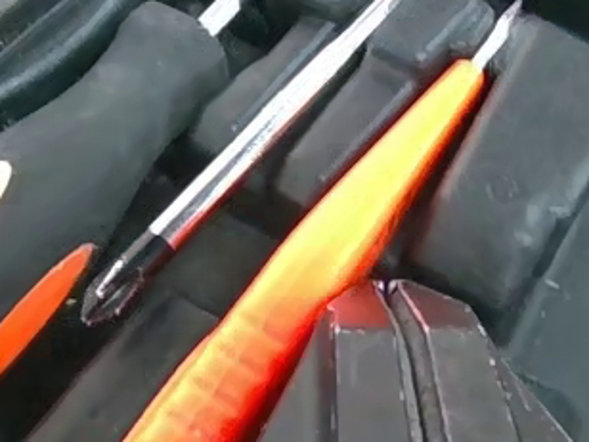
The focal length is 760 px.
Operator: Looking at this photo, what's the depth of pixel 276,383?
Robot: 8.7 centimetres
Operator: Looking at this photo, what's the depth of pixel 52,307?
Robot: 10.4 centimetres
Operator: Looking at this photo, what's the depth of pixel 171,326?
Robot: 10.4 centimetres
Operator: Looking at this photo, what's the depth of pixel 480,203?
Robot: 10.5 centimetres
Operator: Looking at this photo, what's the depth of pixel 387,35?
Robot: 12.1 centimetres
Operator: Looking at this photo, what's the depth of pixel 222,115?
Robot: 11.8 centimetres
